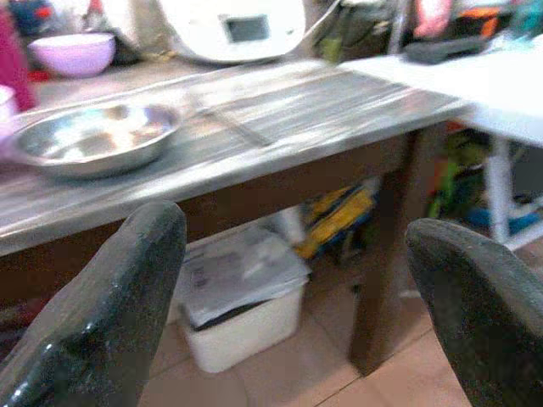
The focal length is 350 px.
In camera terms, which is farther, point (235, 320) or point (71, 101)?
point (235, 320)

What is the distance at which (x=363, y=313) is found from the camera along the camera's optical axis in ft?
2.579

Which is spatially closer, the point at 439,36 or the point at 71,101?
the point at 71,101

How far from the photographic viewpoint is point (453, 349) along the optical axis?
0.079 meters

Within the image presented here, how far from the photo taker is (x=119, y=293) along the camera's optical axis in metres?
0.062

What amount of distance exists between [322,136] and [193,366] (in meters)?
0.783

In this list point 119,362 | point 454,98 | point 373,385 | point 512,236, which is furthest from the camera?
point 373,385

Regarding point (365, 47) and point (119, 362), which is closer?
point (119, 362)

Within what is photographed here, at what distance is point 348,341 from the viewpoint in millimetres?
961

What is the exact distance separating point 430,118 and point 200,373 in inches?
32.27

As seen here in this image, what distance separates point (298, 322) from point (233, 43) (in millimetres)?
761

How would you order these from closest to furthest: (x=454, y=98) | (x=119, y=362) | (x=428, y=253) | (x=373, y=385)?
(x=119, y=362) → (x=428, y=253) → (x=454, y=98) → (x=373, y=385)

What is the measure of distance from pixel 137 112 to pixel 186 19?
352mm

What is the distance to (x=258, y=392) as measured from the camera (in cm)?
85.4

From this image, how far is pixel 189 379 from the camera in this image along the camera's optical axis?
2.908 feet

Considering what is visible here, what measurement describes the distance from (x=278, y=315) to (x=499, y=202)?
0.580 meters

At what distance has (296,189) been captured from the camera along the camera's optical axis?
16.68 inches

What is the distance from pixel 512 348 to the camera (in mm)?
61

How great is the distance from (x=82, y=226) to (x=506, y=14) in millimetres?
1124

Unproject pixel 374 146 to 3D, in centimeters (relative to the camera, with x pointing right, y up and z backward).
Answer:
(13.3, 7.3, -46.0)

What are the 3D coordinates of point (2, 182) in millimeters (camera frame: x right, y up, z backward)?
(-253, 17, -319)

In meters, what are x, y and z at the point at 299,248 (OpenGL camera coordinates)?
(0.071, -0.140, -1.020)

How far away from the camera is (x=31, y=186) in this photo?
31.3cm
